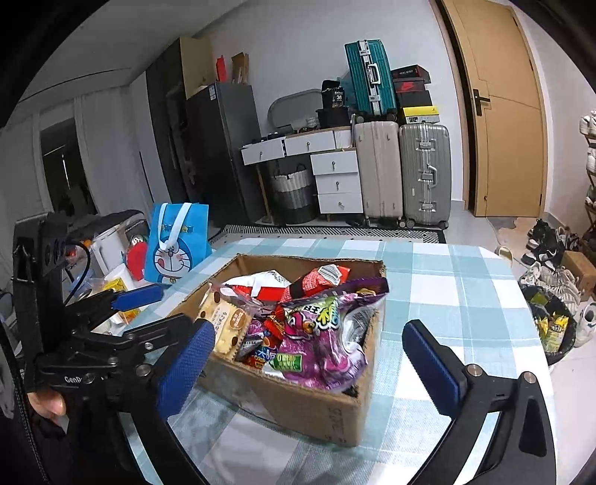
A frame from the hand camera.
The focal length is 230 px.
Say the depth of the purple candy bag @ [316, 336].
15.2 centimeters

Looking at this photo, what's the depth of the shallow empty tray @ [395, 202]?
I'd need a view that shows the shallow empty tray, and this one doesn't.

